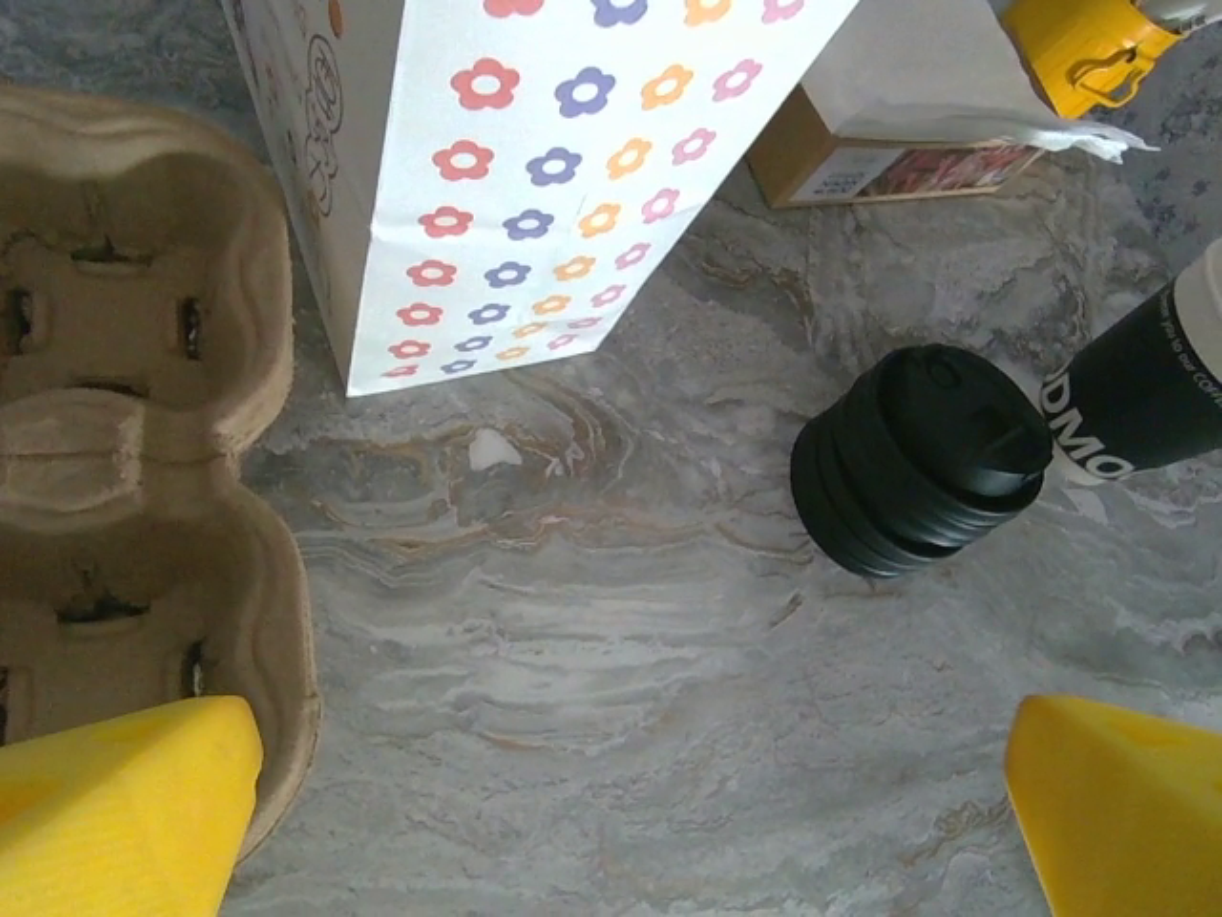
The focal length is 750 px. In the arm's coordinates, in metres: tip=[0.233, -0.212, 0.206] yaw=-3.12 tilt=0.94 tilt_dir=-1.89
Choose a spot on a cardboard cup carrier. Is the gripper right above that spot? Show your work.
Cardboard cup carrier: at (155, 581)
Spot straight below the gripper: (398, 775)
Offset right in the picture ≈ -0.079 m
Offset up in the picture ≈ 0.050 m
Picture right, in the arm's axes = (cos(yaw), sin(yaw)) = (cos(-3.12), sin(-3.12)) = (-1.000, -0.022)
Picture up, in the arm's axes = (-sin(yaw), cos(yaw)) = (0.022, -1.000)
Move = offset right × picture right + offset up × picture up = -0.079 × (-1.000, -0.022) + 0.050 × (0.022, -1.000) = (0.080, -0.048) m
New position = tip + move = (0.233, -0.212) + (0.080, -0.048) = (0.313, -0.260) m
Length of the move = √(0.080² + (-0.048)²) = 0.093 m
Lined up (within 0.02 m)? 0.093 ≥ 0.02, so no
